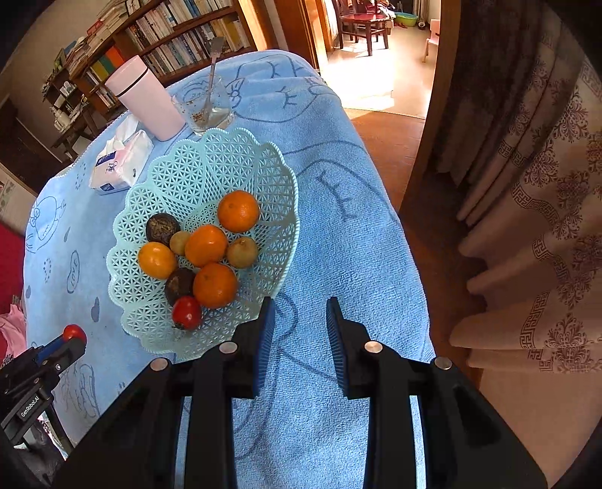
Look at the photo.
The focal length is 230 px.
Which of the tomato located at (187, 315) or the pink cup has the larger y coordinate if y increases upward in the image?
The pink cup.

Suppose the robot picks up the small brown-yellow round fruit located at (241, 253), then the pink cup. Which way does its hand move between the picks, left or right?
Left.

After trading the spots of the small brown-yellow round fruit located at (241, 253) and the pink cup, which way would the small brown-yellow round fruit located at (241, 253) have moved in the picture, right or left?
Left.

